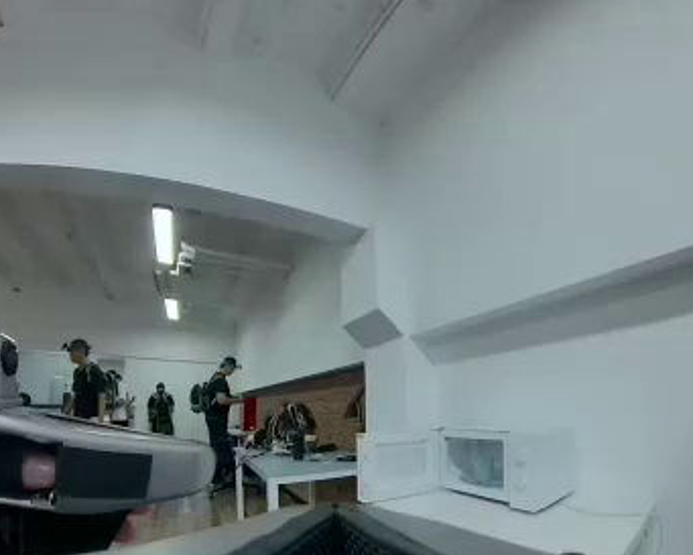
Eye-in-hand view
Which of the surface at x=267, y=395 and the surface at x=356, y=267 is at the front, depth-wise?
surface at x=356, y=267
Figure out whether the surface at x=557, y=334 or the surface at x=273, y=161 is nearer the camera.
surface at x=557, y=334
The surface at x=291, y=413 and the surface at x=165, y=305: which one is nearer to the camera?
surface at x=291, y=413
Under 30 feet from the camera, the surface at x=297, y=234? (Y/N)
Y.
